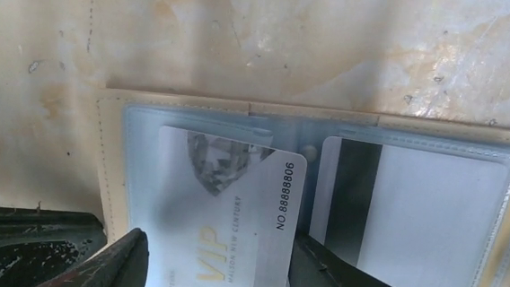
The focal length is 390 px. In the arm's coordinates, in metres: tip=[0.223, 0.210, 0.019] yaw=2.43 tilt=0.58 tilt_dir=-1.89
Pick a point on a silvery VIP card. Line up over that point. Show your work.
Silvery VIP card: at (230, 184)
Going straight down, the gripper lands at: (219, 235)
Offset right in the picture: about 0.004 m
Offset up in the picture: about 0.022 m
Picture right, in the arm's axes = (cos(yaw), sin(yaw)) = (cos(2.43), sin(2.43)) = (-0.757, 0.653)
Picture up, in the arm's axes = (-sin(yaw), cos(yaw)) = (-0.653, -0.757)
Move = offset right * picture right + offset up * picture up = 0.004 * (-0.757, 0.653) + 0.022 * (-0.653, -0.757) = (-0.017, -0.014) m
Goal = tip + move = (0.223, 0.210) + (-0.017, -0.014) = (0.206, 0.196) m
Distance to move = sqrt((-0.017)^2 + (-0.014)^2) = 0.022 m
Lined up already (within 0.02 m)? 0.022 >= 0.02, so no
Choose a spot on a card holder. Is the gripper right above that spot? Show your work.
Card holder: at (285, 127)
Going straight down, the gripper lands at: (219, 235)
Offset right in the picture: about 0.022 m
Offset up in the picture: about 0.042 m
Picture right, in the arm's axes = (cos(yaw), sin(yaw)) = (cos(2.43), sin(2.43)) = (-0.757, 0.653)
Picture up, in the arm's axes = (-sin(yaw), cos(yaw)) = (-0.653, -0.757)
Move = offset right * picture right + offset up * picture up = 0.022 * (-0.757, 0.653) + 0.042 * (-0.653, -0.757) = (-0.044, -0.017) m
Goal = tip + move = (0.223, 0.210) + (-0.044, -0.017) = (0.179, 0.193) m
Distance to move = sqrt((-0.044)^2 + (-0.017)^2) = 0.047 m
Lined up (within 0.02 m)? 0.047 >= 0.02, so no
